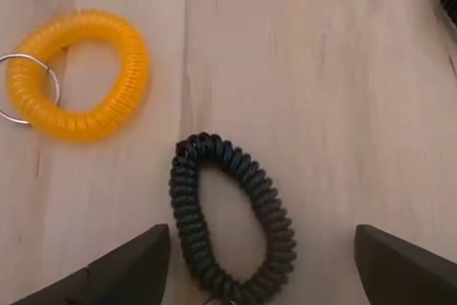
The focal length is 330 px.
Suppose a haze effect is added that grows stronger toward the bottom of the picture; which of the orange keychain at pixel (79, 74) or the black spring keychain at pixel (233, 224) looks hazier? the black spring keychain
False or true: from the camera, it is false that the black spring keychain at pixel (233, 224) is right of the orange keychain at pixel (79, 74)? false
In the camera's view, shifting the gripper which way, right or left, would widen the sideways gap to the orange keychain at pixel (79, 74)? right
Which of the orange keychain at pixel (79, 74) or the black spring keychain at pixel (233, 224) would a wiper moving downward from the image's top border reach sooner? the orange keychain
